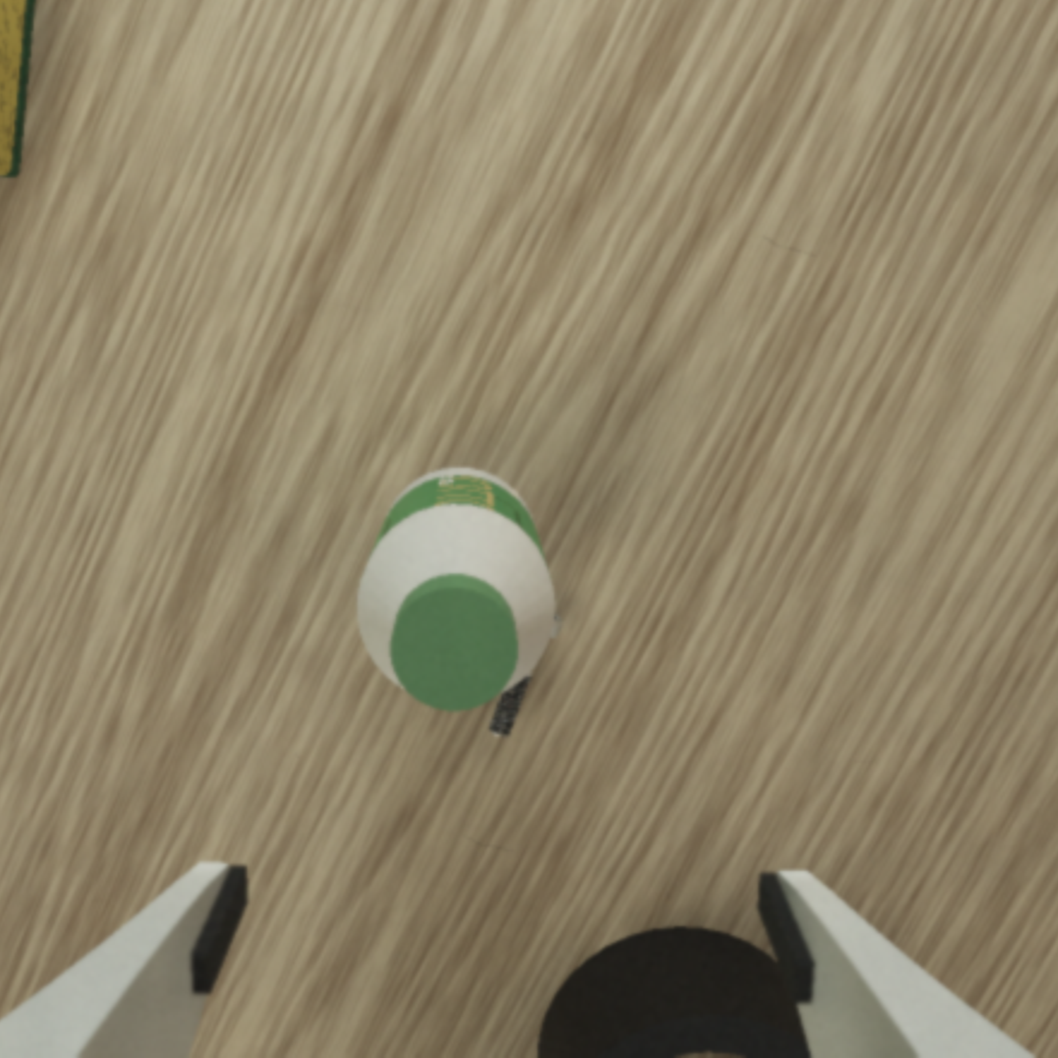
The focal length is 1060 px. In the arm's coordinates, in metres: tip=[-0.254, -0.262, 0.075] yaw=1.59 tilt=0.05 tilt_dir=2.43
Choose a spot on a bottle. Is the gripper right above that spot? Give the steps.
Bottle: at (457, 591)
Where the gripper would land: (489, 647)
Offset right in the picture ≈ -0.007 m
Offset up in the picture ≈ 0.014 m
Picture right, in the arm's axes = (cos(yaw), sin(yaw)) = (cos(1.59), sin(1.59)) = (-0.019, 1.000)
Picture up, in the arm's axes = (-sin(yaw), cos(yaw)) = (-1.000, -0.019)
Move = offset right · picture right + offset up · picture up = -0.007 · (-0.019, 1.000) + 0.014 · (-1.000, -0.019) = (-0.014, -0.007) m
Goal = tip + move = (-0.254, -0.262) + (-0.014, -0.007) = (-0.268, -0.269) m
Length of the move = √((-0.014)² + (-0.007)²) = 0.016 m
Lined up (within 0.02 m)? 0.016 < 0.02, so yes
